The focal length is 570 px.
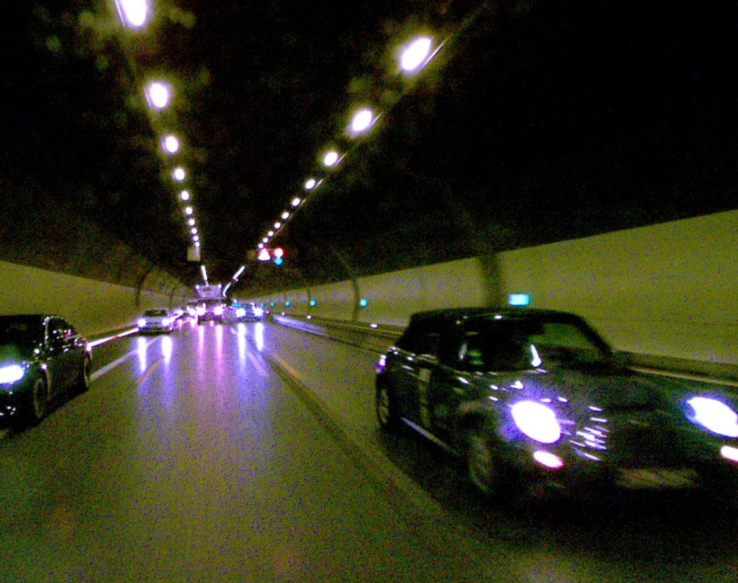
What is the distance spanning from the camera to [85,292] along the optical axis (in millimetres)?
26777

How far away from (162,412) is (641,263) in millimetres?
12096

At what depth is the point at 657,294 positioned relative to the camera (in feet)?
50.6

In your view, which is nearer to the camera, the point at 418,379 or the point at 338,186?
the point at 418,379

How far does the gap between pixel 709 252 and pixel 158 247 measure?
36.0 meters

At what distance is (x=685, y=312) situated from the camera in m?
14.6

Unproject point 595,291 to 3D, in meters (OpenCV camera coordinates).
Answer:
(5.54, 0.04, 17.42)

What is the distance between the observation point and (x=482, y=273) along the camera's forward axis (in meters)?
23.6

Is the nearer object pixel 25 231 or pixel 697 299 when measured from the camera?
pixel 697 299

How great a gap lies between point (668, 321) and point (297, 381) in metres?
8.52

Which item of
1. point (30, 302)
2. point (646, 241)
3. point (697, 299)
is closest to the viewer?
point (697, 299)

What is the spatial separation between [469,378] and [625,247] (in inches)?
439

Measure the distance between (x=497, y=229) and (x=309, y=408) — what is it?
13729 mm

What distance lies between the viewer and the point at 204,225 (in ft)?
145

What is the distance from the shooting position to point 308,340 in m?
23.8

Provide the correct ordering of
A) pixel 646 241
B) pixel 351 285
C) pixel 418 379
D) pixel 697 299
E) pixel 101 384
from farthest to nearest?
pixel 351 285, pixel 646 241, pixel 697 299, pixel 101 384, pixel 418 379

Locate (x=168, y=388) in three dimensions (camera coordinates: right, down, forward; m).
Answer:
(-4.01, 1.92, 10.73)

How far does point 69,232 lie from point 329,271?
96.0ft

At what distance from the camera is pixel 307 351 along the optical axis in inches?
734

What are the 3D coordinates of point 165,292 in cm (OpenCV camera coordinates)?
(-2736, 6, 7243)

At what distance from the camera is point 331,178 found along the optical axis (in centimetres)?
2732

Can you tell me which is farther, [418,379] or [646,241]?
[646,241]

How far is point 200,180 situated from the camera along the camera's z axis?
28.1m
